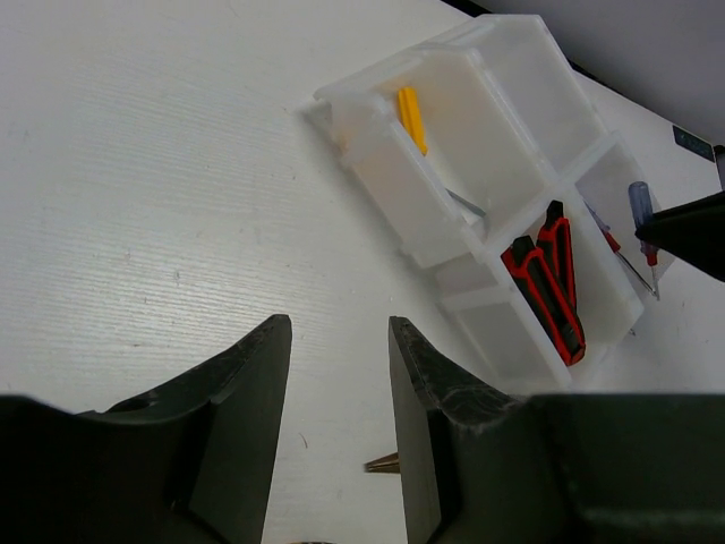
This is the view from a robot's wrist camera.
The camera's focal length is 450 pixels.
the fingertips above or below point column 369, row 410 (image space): above
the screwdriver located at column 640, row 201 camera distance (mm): 404
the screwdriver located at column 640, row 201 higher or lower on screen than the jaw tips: higher
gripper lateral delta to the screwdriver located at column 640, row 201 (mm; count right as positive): 266
